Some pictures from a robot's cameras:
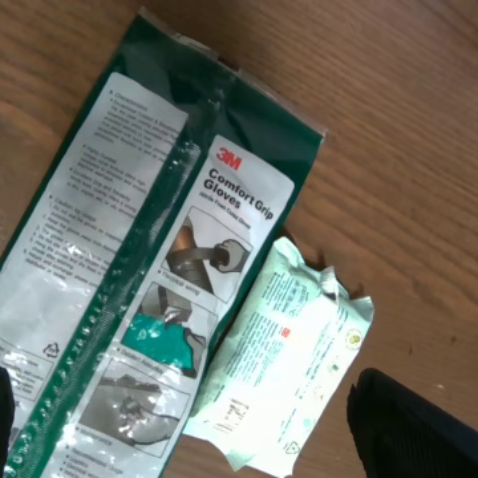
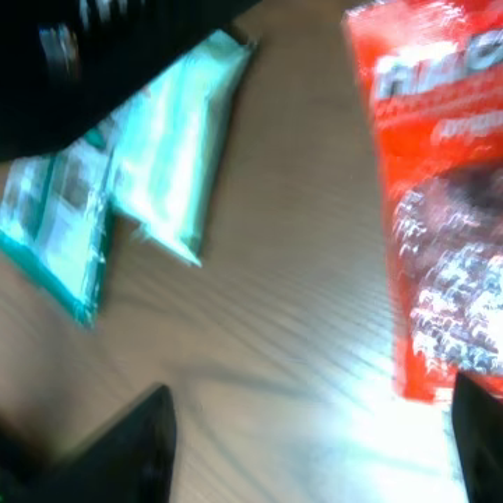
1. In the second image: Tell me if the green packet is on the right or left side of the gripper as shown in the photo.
left
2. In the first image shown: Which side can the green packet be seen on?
left
